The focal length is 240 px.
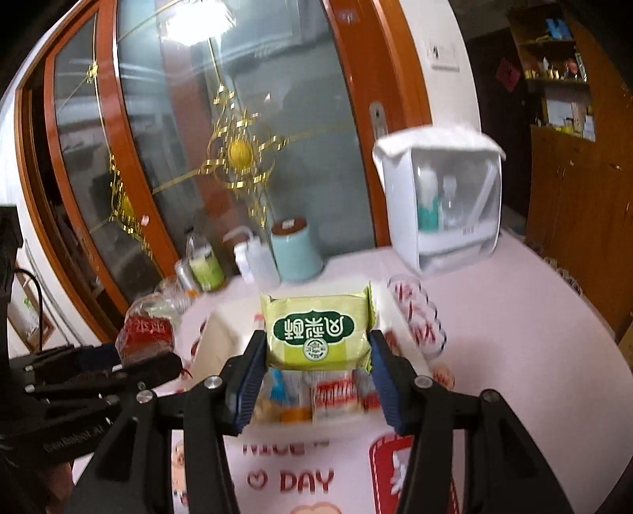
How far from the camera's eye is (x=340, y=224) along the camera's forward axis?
63.1 centimetres

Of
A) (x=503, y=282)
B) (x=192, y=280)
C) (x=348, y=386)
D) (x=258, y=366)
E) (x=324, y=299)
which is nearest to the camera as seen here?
(x=258, y=366)

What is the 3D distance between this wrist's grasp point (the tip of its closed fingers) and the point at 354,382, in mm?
183

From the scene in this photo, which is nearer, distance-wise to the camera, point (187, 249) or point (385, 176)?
point (385, 176)

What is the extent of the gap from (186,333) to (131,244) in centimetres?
46.0

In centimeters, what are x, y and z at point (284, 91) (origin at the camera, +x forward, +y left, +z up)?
(44.1, 7.5, 41.6)

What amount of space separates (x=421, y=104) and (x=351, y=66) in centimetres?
18.1

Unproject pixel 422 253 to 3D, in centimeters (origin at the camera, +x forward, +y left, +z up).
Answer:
(43.4, -20.2, 3.7)

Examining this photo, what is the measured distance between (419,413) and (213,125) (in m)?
0.64

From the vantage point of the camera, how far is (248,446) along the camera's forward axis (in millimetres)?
259

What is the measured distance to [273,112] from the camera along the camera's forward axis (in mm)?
467

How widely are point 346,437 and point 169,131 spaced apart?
0.75m

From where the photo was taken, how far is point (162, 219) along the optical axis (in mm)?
595

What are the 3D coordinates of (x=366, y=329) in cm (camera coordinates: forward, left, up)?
(11.7, -2.5, -2.8)

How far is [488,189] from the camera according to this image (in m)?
0.38

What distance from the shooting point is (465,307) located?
0.38m

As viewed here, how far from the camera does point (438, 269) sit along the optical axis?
0.47m

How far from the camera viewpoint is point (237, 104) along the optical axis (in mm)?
449

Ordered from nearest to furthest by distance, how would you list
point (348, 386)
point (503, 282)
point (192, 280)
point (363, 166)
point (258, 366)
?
point (258, 366)
point (348, 386)
point (503, 282)
point (363, 166)
point (192, 280)

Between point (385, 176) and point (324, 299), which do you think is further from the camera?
point (385, 176)

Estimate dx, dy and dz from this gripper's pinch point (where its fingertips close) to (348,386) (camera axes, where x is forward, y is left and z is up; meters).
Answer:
(0.143, -0.037, -0.103)

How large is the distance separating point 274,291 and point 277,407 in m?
0.33

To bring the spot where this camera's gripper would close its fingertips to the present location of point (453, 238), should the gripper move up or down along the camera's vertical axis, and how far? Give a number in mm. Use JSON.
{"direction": "up", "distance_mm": 102}

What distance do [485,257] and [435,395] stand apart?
0.55 meters

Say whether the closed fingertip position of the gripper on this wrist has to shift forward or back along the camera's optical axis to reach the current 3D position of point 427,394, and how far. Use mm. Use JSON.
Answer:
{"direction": "back", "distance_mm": 59}

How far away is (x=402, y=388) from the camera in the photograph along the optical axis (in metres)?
0.07
